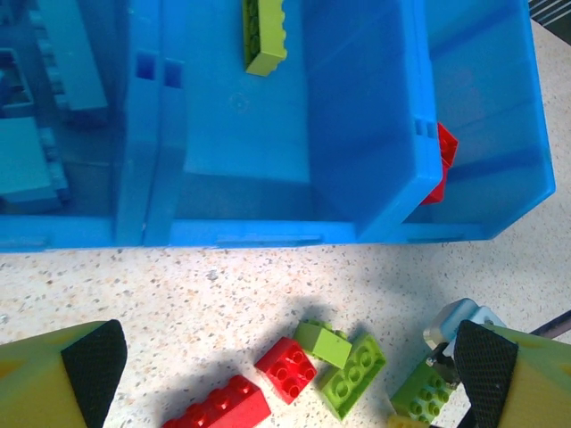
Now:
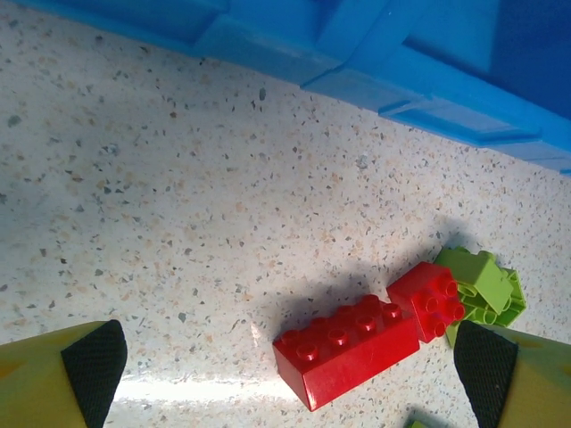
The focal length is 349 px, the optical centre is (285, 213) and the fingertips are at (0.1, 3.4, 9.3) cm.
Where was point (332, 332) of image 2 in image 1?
[196, 416]
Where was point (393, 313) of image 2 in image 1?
[244, 389]
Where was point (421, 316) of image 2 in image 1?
[276, 384]
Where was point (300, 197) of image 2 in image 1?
[163, 314]
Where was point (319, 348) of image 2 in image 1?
out of view
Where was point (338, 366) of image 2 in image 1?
out of view
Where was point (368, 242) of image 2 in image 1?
[230, 334]
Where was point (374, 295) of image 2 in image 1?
[239, 375]
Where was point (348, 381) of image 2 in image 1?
out of view
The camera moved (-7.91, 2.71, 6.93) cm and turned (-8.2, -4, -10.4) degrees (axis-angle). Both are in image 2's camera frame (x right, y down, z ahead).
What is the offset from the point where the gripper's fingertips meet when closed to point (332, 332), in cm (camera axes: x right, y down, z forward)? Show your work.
In image 1: (196, 416)
Lens distortion: small
Without the rotation = (196, 416) rotated by (8.2, 4, 10.4) degrees = (198, 336)
Shift in x = 198 − 332 = -134 px
Pixels from centre = 198 − 285 = -87 px
Depth = (focal length × move right − pixels from centre × move ahead) / shift = (349 × (-7.91) − (-87) × 6.93) / (-134) = (-2760.59 − (-602.91)) / (-134) = -2157.68 / (-134) = 16.1 cm
Right of the camera = (x − centre x) × depth / focal length = (332 − 285) × 16.1 / 349 = 2.2 cm
Down from the camera = (y − centre y) × depth / focal length = (332 − 213) × 16.1 / 349 = 5.5 cm
Offset = (right, down, depth) − fingertips = (2.2, 5.5, 16.1) − (0.1, 3.4, 9.3) = (2.1, 2.1, 6.8) cm
Would closing now pinch that exact spot? no
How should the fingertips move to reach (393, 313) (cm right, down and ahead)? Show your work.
In image 1: (244, 389)
Lens distortion: small
Without the rotation = (244, 389) rotated by (8.2, 4, 10.4) degrees = (245, 322)
Shift in x = 245 − 393 = -148 px
Pixels from centre = 245 − 285 = -40 px
Depth = (focal length × move right − pixels from centre × move ahead) / shift = (349 × (-7.91) − (-40) × 6.93) / (-148) = (-2760.59 − (-277.2)) / (-148) = -2483.39 / (-148) = 16.8 cm
Right of the camera = (x − centre x) × depth / focal length = (393 − 285) × 16.8 / 349 = 5.2 cm
Down from the camera = (y − centre y) × depth / focal length = (313 − 213) × 16.8 / 349 = 4.8 cm
Offset = (right, down, depth) − fingertips = (5.2, 4.8, 16.8) − (0.1, 3.4, 9.3) = (5.1, 1.4, 7.5) cm
Would closing now pinch that exact spot? no
